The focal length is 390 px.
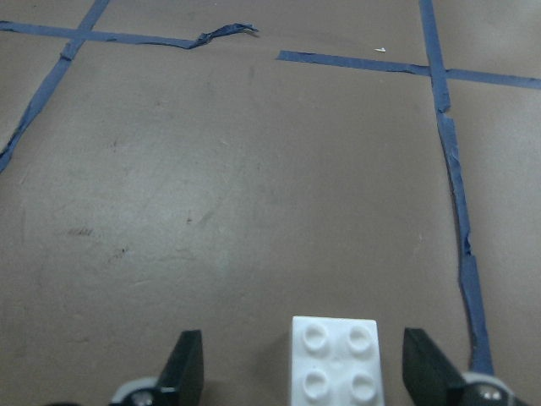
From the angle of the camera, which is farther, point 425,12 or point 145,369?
point 425,12

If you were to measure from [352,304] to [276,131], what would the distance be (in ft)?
0.347

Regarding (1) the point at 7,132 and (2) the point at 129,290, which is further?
(1) the point at 7,132

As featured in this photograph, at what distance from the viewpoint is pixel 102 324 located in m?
0.162

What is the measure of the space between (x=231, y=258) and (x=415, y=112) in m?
0.143

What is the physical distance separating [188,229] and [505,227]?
0.157m

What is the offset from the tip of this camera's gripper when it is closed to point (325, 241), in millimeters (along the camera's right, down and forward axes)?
(13, -40, 27)

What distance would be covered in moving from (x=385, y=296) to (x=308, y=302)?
3.4 centimetres

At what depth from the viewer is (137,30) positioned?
0.270m

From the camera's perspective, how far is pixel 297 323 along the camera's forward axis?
145 mm

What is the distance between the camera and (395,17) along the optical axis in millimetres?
289

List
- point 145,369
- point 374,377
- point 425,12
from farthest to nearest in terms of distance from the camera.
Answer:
point 425,12 → point 145,369 → point 374,377

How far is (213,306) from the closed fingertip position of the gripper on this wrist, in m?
0.041

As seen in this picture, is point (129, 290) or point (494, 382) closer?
point (494, 382)

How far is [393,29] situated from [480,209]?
0.153 metres

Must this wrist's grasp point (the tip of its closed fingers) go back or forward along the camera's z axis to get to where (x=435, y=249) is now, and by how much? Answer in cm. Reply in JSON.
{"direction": "forward", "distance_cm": 2.7}

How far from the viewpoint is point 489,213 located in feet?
0.651

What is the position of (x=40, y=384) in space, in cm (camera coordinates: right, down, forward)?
(-9.0, 7.1, 14.9)

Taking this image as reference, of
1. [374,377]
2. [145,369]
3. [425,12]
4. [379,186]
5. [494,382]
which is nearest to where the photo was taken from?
[494,382]

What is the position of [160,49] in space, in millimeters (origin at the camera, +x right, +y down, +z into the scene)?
(-77, -101, 260)

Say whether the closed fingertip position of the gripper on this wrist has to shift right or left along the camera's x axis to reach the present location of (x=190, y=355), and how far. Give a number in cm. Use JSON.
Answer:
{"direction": "left", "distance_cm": 3.8}

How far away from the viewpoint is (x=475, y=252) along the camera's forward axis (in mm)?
186

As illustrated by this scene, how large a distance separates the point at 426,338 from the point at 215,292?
87 millimetres

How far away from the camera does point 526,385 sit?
0.155m

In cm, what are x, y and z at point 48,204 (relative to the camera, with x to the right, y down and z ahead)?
(-11.2, 0.2, 19.3)

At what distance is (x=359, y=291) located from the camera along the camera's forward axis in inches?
6.85

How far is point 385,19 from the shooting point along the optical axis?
0.288 m
